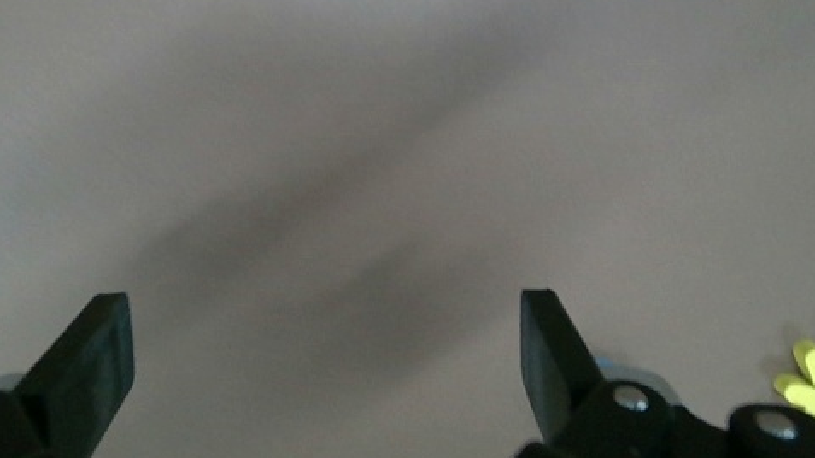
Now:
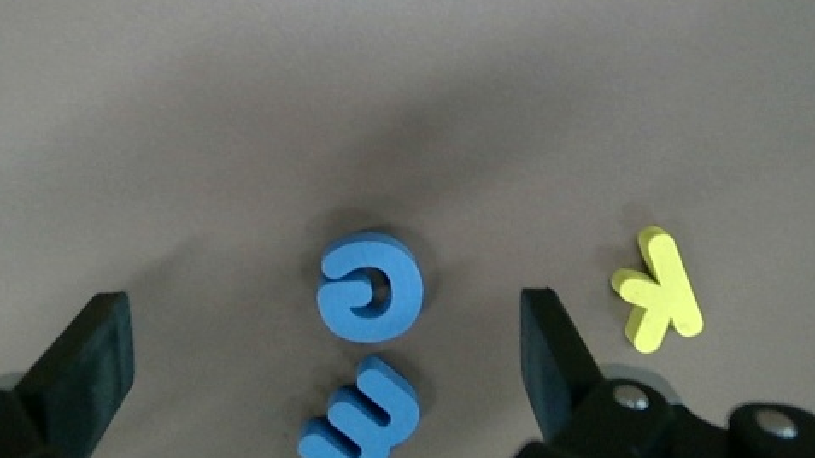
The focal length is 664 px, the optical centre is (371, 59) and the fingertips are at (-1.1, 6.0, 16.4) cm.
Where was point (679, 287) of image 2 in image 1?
out of view
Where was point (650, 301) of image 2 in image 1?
[808, 401]
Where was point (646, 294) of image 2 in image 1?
[805, 396]
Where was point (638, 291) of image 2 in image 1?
[798, 393]
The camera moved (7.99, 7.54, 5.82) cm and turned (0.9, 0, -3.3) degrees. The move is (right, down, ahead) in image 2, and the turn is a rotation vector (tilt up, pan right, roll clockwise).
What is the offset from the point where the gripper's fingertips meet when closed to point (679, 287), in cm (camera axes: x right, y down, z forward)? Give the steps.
Same point in image 1: out of view, so can't triangulate
Estimated depth ≈ 19.4 cm
Right of the camera ≈ 9.1 cm
Down from the camera ≈ 6.8 cm
From the fingertips = (right, down, depth) − fingertips = (9.1, 6.8, 19.4) − (-1.1, 6.0, 16.4) = (10.2, 0.8, 3.0) cm
Would the fingertips close on that exact spot? no
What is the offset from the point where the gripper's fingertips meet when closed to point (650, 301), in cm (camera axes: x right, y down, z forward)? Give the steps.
Same point in image 1: (808, 401)
Lens distortion: small
Corrected for the turn = (808, 401) rotated by (-0.9, 0, 3.3) degrees = (791, 439)
Parallax in x = 791 − 650 = 141 px
Pixels from centre = 791 − 371 = 420 px
Depth = (focal length × move right − pixels from centre × move ahead) ÷ parallax = (664 × 7.99 − 420 × 5.82) ÷ 141 = (5305.36 − 2444.4) ÷ 141 = 2860.96 ÷ 141 = 20.3 cm
Right of the camera = (x − centre x) × depth ÷ focal length = (650 − 371) × 20.3 ÷ 664 = 8.5 cm
Down from the camera = (y − centre y) × depth ÷ focal length = (301 − 59) × 20.3 ÷ 664 = 7.4 cm
From the fingertips = (right, down, depth) − fingertips = (8.5, 7.4, 20.3) − (-1.1, 6.0, 16.4) = (9.6, 1.4, 3.9) cm
Would the fingertips close on that exact spot? no
